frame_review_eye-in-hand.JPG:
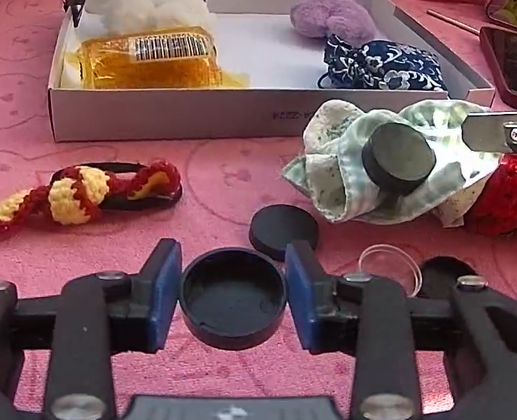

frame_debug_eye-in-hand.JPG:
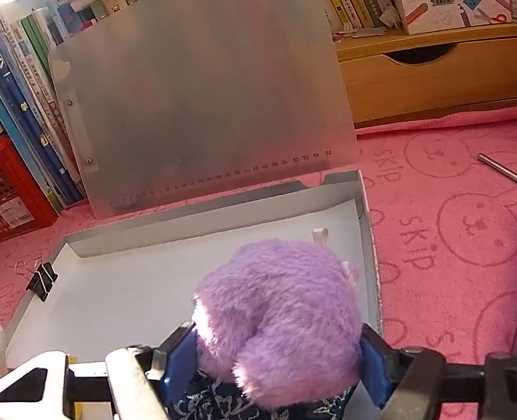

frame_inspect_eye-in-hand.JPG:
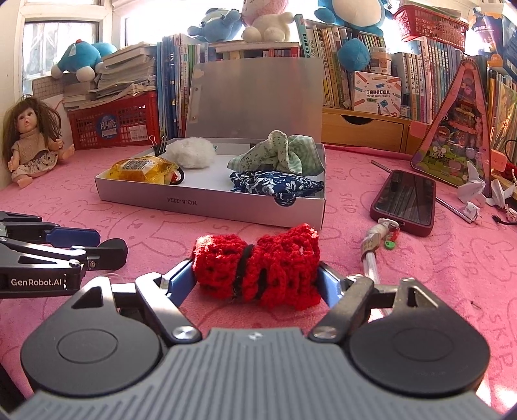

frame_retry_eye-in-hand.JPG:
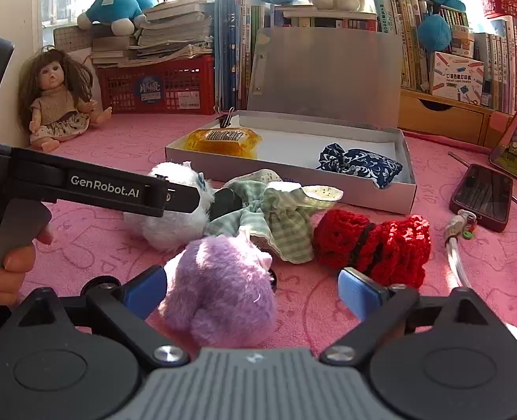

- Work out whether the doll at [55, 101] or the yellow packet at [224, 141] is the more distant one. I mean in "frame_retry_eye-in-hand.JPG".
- The doll
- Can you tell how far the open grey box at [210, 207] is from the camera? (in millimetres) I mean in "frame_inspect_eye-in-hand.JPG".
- About 246 millimeters
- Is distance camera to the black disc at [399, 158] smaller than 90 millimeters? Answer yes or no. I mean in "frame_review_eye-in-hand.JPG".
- No
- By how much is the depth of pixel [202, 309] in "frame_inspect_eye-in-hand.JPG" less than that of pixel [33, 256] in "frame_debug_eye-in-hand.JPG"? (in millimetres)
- 297 millimeters
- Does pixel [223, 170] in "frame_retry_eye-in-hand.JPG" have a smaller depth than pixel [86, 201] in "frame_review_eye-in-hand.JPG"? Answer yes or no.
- No
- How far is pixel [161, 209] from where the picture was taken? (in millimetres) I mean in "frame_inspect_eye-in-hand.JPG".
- About 267 millimeters
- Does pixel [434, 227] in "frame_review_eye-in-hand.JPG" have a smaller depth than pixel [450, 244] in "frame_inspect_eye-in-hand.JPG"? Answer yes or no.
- No
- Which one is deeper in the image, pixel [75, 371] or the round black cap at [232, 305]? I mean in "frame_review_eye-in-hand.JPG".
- The round black cap at [232, 305]
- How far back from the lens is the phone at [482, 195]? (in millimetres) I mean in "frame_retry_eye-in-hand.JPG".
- About 292 millimeters
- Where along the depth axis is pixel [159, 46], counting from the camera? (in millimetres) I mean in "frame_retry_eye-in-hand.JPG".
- About 579 millimeters
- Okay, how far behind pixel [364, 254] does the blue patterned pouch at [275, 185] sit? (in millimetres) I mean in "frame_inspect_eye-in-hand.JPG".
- About 47 millimeters
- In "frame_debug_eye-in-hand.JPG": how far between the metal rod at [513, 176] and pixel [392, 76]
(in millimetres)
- About 158 millimeters
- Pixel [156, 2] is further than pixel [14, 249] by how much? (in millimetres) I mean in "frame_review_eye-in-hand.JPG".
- About 167 millimeters
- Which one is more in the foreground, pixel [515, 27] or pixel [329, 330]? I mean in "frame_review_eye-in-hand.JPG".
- Pixel [329, 330]
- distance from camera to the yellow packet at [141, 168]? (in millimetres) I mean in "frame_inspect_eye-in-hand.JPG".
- About 265 millimeters
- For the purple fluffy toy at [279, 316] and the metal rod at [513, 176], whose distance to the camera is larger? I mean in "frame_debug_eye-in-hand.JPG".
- The metal rod
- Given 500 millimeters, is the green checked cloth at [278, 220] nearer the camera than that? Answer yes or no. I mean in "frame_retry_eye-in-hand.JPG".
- Yes
